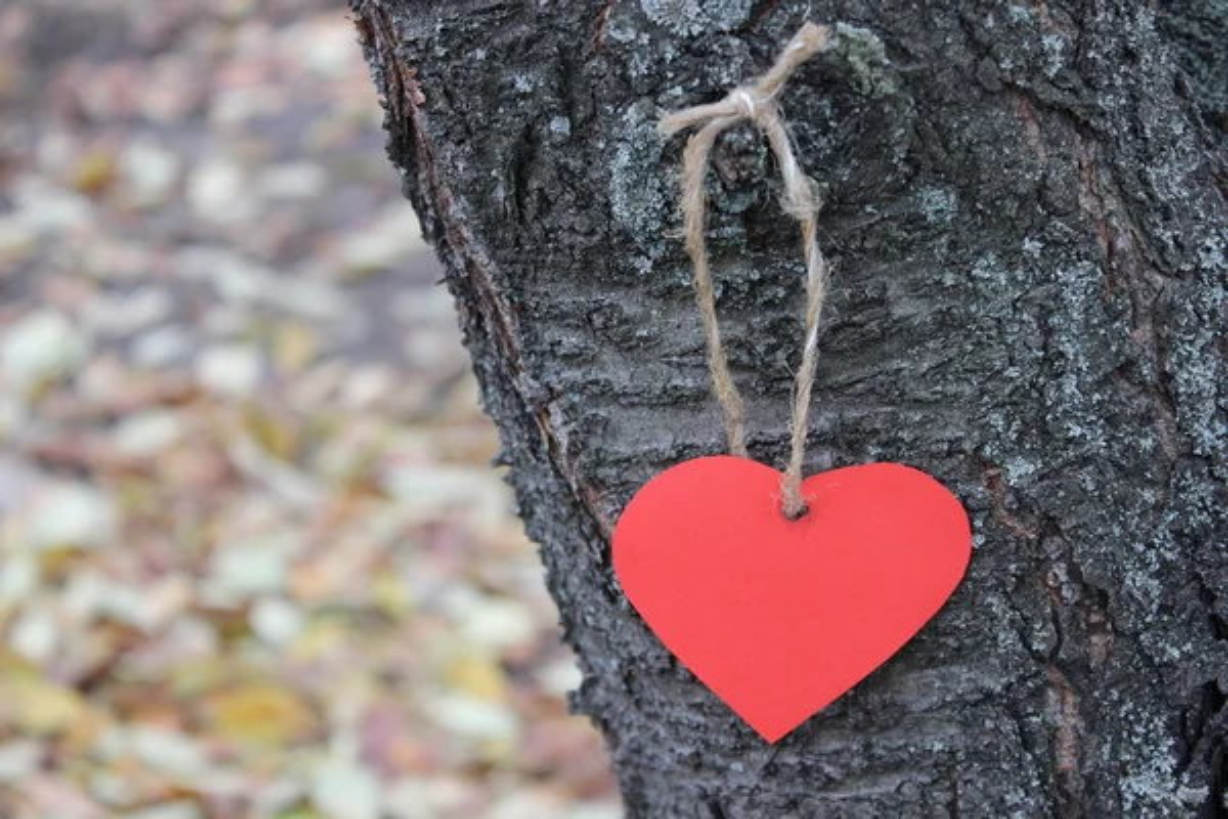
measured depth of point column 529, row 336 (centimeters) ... 43.5
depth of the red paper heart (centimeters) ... 43.8
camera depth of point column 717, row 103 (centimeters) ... 38.3
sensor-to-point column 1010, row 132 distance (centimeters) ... 39.7
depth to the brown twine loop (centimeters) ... 38.4
